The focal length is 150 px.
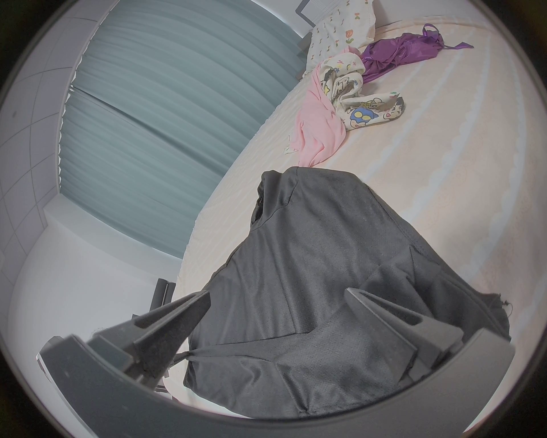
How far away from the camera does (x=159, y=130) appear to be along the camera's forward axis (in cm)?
110.2

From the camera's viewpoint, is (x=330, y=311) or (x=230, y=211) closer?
(x=330, y=311)

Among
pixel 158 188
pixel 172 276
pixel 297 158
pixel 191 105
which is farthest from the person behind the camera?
pixel 172 276

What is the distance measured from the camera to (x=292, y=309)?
0.156m

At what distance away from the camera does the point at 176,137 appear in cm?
120.1

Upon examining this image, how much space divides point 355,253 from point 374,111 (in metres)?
0.226

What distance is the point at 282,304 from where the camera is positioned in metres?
0.175

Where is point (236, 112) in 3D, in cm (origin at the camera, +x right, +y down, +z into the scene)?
(-34.3, -100.4, 119.5)

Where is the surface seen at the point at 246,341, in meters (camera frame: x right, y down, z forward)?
(-0.042, 0.189, 0.187)

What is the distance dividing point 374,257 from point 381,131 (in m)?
0.187

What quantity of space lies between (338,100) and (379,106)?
0.082 m

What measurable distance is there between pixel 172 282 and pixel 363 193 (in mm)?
2598

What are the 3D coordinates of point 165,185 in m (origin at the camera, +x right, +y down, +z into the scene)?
(-1.263, -0.398, 1.486)

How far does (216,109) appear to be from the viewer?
1.134 meters

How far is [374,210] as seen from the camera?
0.454ft

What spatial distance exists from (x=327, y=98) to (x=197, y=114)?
56.26 inches

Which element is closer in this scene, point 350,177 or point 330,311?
point 330,311

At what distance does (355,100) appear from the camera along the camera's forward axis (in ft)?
0.618

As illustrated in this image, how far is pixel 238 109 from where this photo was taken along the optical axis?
1176 millimetres

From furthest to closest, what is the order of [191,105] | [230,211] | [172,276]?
1. [172,276]
2. [191,105]
3. [230,211]

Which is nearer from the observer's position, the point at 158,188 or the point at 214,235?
the point at 214,235

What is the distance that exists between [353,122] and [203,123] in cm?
147.6

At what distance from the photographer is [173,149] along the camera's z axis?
127.0cm
